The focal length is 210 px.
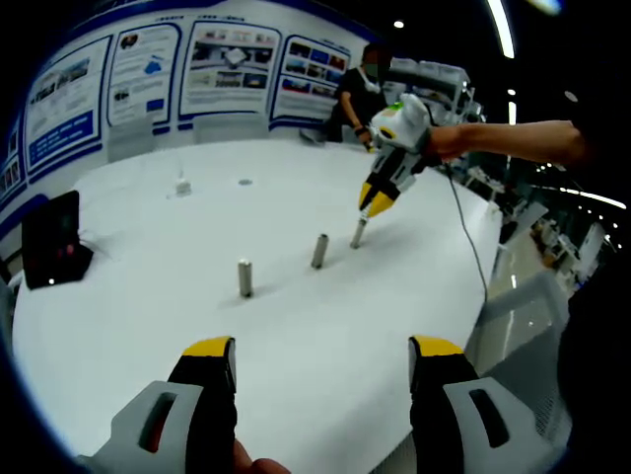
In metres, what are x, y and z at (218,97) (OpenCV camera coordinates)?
(-0.980, -1.409, 1.507)

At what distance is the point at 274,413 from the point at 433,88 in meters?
3.12

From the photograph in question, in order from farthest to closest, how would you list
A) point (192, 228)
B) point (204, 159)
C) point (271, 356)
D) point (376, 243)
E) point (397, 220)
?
point (204, 159) > point (397, 220) > point (376, 243) > point (192, 228) > point (271, 356)

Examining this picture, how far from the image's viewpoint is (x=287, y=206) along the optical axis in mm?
456

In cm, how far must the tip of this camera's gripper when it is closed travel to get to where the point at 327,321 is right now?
13.6

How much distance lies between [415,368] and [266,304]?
20.1 cm

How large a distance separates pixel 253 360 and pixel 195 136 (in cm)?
104.6

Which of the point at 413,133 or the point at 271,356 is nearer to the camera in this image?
the point at 271,356

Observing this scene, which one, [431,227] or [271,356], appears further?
[431,227]

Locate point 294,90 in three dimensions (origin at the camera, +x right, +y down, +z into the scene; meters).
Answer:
(-0.280, -1.726, 1.921)

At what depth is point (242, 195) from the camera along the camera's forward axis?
1.514 ft

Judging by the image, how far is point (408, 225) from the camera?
1.656 feet

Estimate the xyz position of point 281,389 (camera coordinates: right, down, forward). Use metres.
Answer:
(-0.037, 0.145, 0.167)

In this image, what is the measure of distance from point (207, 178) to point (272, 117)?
1950 millimetres

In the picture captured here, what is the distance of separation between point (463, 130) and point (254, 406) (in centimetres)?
46.7

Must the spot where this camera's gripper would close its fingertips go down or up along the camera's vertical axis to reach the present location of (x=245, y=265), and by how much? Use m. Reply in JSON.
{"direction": "up", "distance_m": 0.033}

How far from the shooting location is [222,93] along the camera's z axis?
1.50 m

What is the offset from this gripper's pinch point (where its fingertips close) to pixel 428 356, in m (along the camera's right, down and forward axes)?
(0.050, -0.002, -0.034)

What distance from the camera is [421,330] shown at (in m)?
0.25

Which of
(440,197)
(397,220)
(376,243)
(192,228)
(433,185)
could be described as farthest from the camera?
(433,185)

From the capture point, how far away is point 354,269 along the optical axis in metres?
0.33

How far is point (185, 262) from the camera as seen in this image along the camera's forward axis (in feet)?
0.88

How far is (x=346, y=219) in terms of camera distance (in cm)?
46.0

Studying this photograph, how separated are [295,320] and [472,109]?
3626 millimetres

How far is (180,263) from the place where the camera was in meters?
0.26

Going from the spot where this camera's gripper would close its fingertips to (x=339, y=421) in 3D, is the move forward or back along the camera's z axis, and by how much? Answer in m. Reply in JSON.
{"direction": "forward", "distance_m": 0.031}

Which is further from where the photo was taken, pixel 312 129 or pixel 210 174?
pixel 312 129
